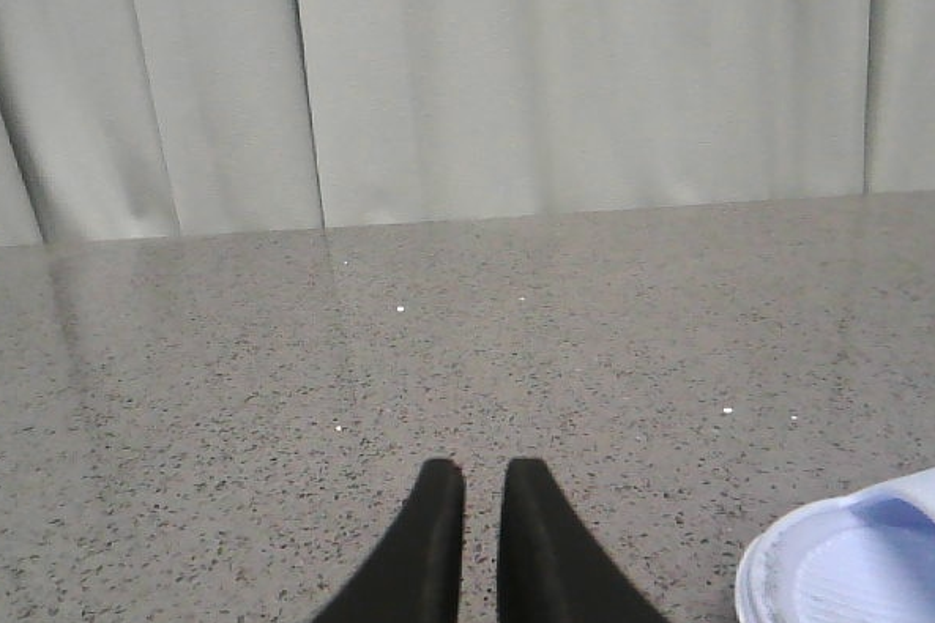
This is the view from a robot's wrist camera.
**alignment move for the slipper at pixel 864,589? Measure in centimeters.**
10.0 right and 7.2 down

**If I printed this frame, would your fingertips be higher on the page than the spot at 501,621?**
yes

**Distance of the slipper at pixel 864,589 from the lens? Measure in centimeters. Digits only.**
20.4

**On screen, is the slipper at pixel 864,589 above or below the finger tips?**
below

